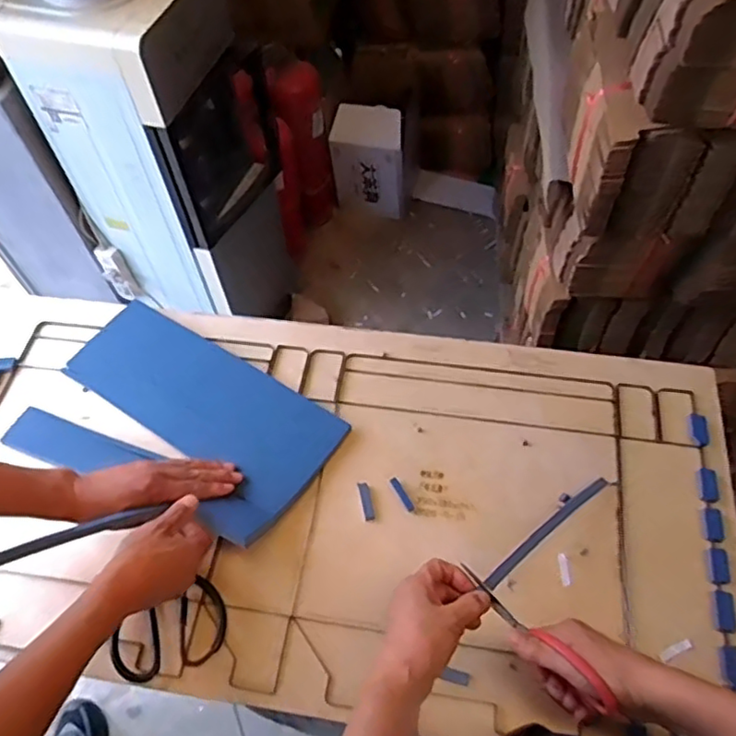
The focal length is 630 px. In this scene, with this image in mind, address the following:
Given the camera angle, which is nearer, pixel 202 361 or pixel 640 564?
pixel 640 564

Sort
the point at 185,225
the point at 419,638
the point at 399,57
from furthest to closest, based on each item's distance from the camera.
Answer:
1. the point at 399,57
2. the point at 185,225
3. the point at 419,638

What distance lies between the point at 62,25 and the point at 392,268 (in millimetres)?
1216

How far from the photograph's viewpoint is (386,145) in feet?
6.569

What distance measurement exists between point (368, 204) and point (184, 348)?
140.2 cm

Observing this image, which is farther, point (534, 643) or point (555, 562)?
point (555, 562)

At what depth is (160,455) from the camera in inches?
30.70

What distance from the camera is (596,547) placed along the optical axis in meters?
0.717

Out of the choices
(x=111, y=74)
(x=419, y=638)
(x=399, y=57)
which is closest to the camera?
(x=419, y=638)

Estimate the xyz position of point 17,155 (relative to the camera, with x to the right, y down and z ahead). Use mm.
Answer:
(-732, -444, 1320)

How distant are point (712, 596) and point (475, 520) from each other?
0.866ft

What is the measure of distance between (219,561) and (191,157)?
0.939 m

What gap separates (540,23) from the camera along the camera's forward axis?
1.320 metres

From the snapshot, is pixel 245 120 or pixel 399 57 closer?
pixel 245 120

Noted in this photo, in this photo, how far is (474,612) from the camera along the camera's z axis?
0.563 meters

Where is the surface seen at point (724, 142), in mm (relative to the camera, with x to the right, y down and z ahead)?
(442, -279, 784)

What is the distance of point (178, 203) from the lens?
133.7 centimetres

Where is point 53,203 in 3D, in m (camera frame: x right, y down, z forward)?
(-0.708, -0.371, 1.426)

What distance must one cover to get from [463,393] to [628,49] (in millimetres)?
500

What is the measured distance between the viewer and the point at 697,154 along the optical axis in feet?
2.612

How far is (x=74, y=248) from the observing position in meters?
1.532

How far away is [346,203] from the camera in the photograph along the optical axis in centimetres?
213.2

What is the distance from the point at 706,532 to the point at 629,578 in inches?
4.29
